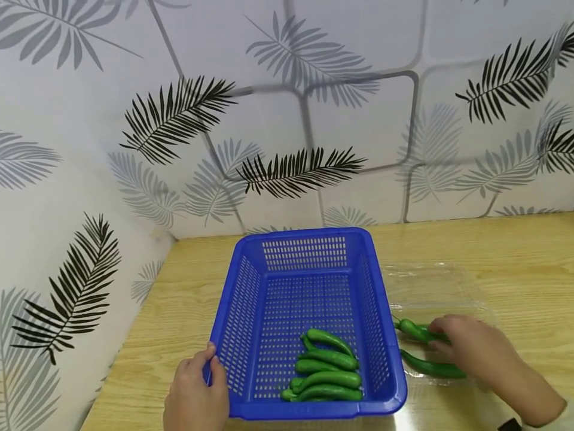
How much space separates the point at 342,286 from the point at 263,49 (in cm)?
48.6

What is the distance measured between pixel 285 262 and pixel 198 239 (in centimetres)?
29.2

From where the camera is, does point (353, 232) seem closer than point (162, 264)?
Yes

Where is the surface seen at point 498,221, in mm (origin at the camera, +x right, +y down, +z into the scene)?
(494, 16, 699)

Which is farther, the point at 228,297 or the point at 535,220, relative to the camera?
the point at 535,220

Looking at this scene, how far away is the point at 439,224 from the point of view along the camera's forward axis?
0.718m

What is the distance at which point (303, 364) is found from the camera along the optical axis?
19.02 inches

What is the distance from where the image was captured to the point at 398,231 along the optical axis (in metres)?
0.724

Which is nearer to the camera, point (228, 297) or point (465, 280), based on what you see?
point (228, 297)

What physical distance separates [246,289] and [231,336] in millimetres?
109

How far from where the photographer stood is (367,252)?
0.549 m

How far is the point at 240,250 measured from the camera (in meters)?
0.611

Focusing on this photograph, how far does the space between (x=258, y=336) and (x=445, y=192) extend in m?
0.501

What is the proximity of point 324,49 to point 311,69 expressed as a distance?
0.118 feet

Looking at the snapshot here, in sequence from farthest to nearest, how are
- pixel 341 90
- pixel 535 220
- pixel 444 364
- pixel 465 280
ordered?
pixel 535 220 > pixel 465 280 > pixel 341 90 > pixel 444 364

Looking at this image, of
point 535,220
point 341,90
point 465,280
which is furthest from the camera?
point 535,220

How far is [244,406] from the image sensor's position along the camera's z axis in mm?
385

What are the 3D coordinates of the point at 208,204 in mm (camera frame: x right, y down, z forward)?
(-176, -27, 702)

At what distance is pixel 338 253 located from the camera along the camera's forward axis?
24.83 inches

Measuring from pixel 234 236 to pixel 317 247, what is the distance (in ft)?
0.898

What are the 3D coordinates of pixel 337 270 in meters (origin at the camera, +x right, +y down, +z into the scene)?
(0.106, 0.130, 0.650)

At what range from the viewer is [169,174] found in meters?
0.640

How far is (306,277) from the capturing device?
65.0cm
